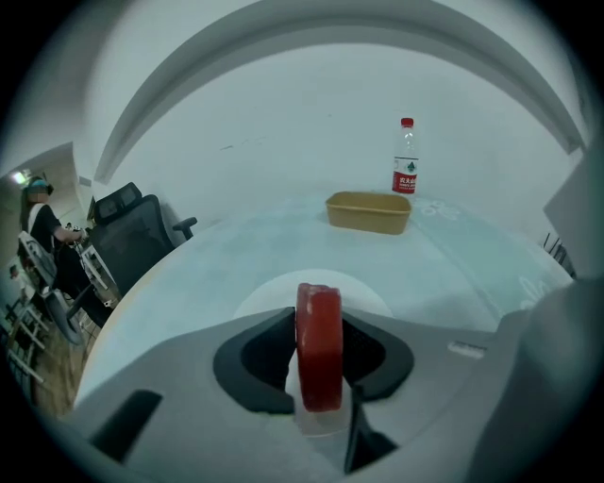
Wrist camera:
(1) For the log: distance between the spot at (260, 160) and the white plate at (269, 291), in meters? Leave out the unit.
Solution: 0.574
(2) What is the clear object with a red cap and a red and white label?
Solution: A plastic bottle
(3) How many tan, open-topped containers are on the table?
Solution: There is one tan container on the table.
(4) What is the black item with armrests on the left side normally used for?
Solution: It is normally used for sitting on, such as at a desk.
(5) Check whether the distance from the camera to the white plate at (269, 291) is below 0.12 m. Write 1 for yes and 0 for no.
Solution: 0
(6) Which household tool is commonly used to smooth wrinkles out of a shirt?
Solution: An iron
